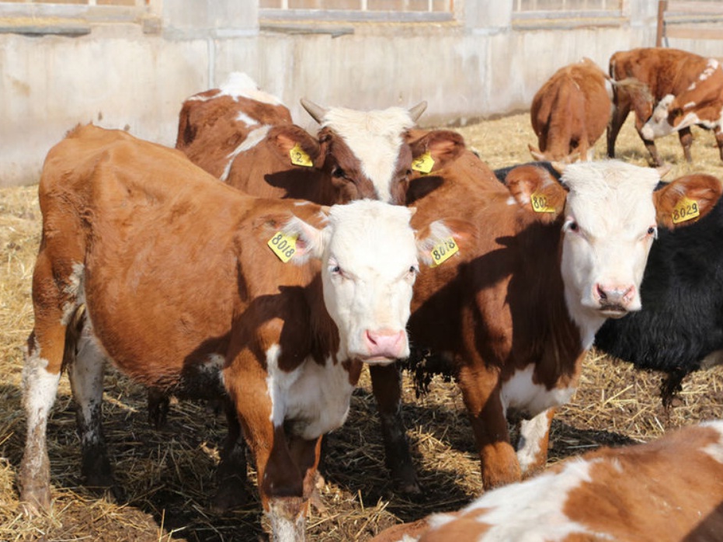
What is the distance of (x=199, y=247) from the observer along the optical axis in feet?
14.6

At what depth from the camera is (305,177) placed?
590 centimetres

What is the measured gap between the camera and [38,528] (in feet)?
15.3

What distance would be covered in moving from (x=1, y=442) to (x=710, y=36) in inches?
738

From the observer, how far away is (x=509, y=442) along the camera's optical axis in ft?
14.8

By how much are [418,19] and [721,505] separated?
14.6m

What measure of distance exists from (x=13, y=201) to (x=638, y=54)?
10265 millimetres

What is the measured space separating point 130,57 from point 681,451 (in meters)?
10.1

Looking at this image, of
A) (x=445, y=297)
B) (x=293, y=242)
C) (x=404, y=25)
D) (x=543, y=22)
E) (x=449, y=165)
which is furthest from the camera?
(x=543, y=22)

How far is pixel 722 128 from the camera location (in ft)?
47.1

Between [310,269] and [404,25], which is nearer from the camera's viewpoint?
[310,269]

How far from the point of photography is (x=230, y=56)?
1317 cm

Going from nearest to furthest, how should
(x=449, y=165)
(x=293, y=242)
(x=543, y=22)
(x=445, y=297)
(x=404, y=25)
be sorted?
(x=293, y=242)
(x=445, y=297)
(x=449, y=165)
(x=404, y=25)
(x=543, y=22)

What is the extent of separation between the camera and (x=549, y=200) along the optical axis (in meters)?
4.51

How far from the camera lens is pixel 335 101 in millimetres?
15071

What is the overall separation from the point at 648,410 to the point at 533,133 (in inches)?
409

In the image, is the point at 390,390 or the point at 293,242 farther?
the point at 390,390

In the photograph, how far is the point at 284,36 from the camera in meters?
14.0

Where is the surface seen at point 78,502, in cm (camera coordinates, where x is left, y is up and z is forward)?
(138, -113, 497)

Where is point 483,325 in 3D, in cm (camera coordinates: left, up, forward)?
(-55, -25, 456)

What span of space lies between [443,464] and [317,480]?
760mm

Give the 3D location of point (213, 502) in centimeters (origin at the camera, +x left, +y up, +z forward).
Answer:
(72, -113, 495)
